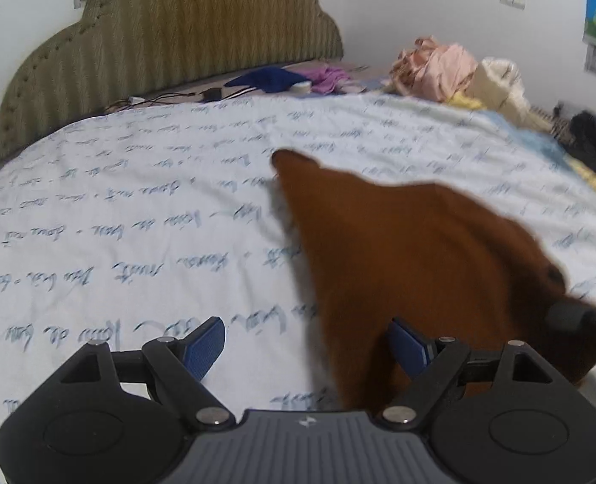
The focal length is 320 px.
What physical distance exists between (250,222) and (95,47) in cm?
95.8

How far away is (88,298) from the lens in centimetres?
22.0

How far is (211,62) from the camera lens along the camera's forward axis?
1.17 meters

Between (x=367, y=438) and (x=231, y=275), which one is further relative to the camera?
(x=231, y=275)

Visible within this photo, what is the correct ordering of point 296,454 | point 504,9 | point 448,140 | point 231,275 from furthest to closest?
point 504,9 > point 448,140 > point 231,275 > point 296,454

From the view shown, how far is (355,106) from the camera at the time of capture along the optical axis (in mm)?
614

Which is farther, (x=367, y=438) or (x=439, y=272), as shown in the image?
(x=439, y=272)

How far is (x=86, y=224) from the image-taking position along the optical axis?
291 millimetres

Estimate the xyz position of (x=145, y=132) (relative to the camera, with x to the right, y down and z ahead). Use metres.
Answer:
(-0.261, -0.188, 0.479)

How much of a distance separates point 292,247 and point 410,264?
10.9 cm

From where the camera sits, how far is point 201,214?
0.32 metres

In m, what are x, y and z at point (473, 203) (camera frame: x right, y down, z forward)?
(0.177, -0.039, 0.288)

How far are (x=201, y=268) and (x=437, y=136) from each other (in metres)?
0.51

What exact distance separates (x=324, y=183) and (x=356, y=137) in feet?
0.76

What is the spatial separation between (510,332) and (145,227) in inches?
13.07

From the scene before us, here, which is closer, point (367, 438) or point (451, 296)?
point (367, 438)

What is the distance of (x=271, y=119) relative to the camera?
20.67 inches

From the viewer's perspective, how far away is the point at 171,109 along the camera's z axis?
563 millimetres

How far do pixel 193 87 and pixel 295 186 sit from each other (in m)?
1.05

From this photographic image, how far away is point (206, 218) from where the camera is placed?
31.0 centimetres

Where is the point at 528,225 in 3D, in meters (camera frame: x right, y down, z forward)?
(0.278, -0.021, 0.312)

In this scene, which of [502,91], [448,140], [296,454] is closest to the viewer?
[296,454]

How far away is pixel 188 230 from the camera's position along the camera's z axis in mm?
297
